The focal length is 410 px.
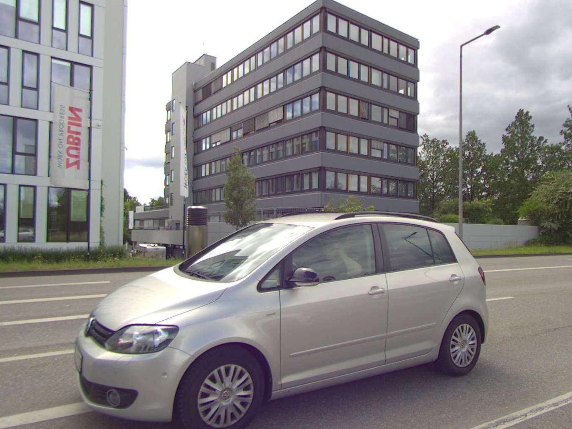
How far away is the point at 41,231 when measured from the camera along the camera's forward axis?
22.5 meters

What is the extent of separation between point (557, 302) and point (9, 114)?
2521 centimetres

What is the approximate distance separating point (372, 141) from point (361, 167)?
10.3 ft

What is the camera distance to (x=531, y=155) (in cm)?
5343

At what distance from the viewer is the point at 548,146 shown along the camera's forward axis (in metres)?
49.7

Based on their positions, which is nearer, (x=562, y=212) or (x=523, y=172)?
(x=562, y=212)

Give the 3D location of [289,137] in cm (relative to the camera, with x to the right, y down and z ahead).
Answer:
(31, -722, 4039)

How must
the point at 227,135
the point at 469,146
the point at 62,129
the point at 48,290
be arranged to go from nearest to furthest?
the point at 48,290 → the point at 62,129 → the point at 227,135 → the point at 469,146

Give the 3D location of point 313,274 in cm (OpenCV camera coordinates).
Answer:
(27, 57, 404)

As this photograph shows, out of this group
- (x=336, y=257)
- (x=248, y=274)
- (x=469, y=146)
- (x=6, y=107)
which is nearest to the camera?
(x=248, y=274)

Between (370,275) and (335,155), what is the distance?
33.4 m

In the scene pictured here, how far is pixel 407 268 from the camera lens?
3.85m

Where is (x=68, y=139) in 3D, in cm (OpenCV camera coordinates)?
(-914, -302, 1725)

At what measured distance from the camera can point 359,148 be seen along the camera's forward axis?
128 feet

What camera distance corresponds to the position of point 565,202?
31090 millimetres

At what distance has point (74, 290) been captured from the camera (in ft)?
25.4

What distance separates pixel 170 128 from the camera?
200 ft

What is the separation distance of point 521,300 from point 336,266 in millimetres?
5985

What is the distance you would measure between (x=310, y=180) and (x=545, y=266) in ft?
76.8

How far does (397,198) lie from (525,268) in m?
27.9

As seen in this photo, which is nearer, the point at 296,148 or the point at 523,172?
the point at 296,148

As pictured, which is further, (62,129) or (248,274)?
(62,129)

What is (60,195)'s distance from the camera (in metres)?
27.9
